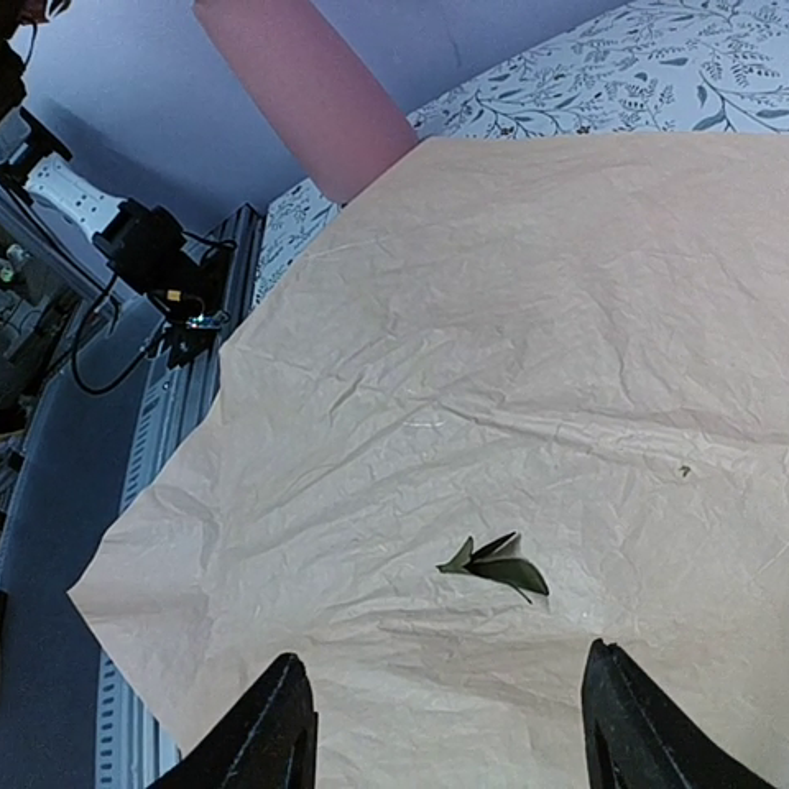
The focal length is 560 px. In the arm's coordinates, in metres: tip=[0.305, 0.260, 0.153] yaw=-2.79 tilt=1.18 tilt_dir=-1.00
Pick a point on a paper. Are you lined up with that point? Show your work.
Paper: at (666, 357)
Spot straight below the gripper: (614, 720)
Offset right in the image ≈ 0.057 m
Offset up in the image ≈ 0.171 m
Image right, in the arm's axes = (cos(yaw), sin(yaw)) = (cos(-2.79), sin(-2.79)) = (-0.939, -0.344)
Image up, in the arm's axes = (-sin(yaw), cos(yaw)) = (0.344, -0.939)
Move = offset right × image right + offset up × image up = 0.057 × (-0.939, -0.344) + 0.171 × (0.344, -0.939) = (0.005, -0.180) m
New position = tip + move = (0.305, 0.260) + (0.005, -0.180) = (0.310, 0.080) m
Length of the move = √(0.005² + (-0.180)²) = 0.180 m
Lined up (within 0.02 m)? 0.180 ≥ 0.02, so no
